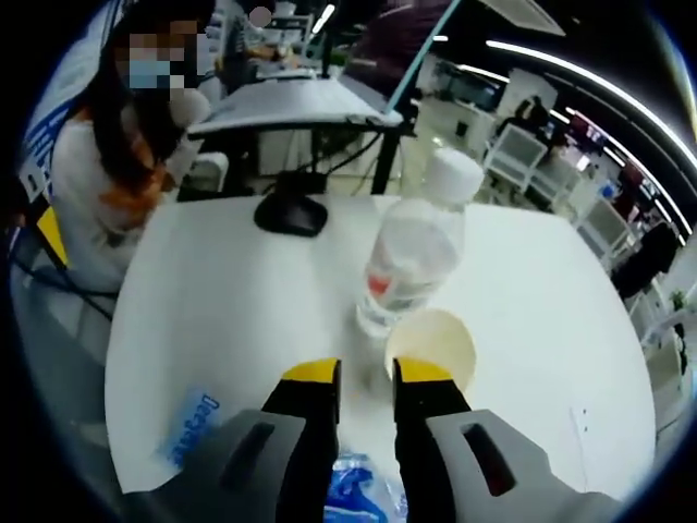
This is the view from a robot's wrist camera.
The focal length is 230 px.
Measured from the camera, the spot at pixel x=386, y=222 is 15 cm away.
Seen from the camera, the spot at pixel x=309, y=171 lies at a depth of 165 cm.
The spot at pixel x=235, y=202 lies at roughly 31 cm from the camera.
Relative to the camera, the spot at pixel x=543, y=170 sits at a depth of 182 cm.
